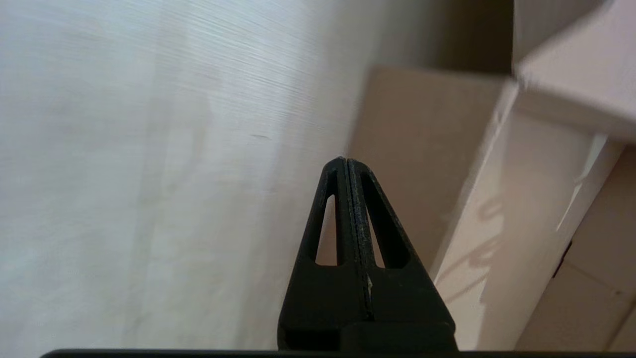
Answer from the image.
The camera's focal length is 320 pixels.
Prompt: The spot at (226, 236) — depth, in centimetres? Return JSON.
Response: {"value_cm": 26.0}

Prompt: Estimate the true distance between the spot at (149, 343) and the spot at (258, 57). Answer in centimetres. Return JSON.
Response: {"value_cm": 24.4}

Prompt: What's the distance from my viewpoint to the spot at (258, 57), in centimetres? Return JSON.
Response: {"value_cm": 22.7}

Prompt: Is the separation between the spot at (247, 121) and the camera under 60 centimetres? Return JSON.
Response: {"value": true}

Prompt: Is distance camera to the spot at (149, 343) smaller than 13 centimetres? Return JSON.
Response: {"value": false}

